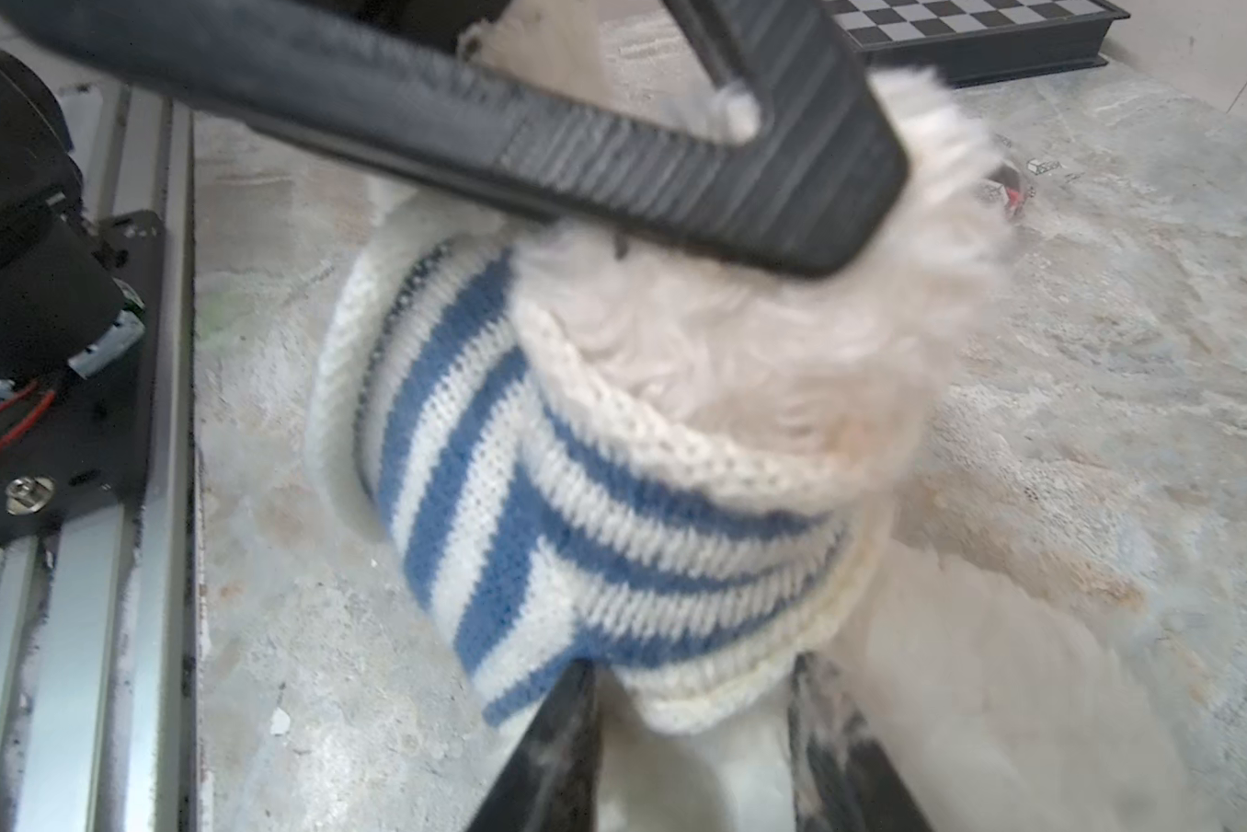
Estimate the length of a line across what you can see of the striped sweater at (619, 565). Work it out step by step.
Real size ≈ 7.0 cm
Edges: (360, 389), (781, 675)
Size in pixels = √((781 - 360)² + (675 - 389)²) = 509 px
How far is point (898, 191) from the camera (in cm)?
6.3
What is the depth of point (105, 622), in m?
0.234
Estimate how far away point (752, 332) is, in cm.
6.5
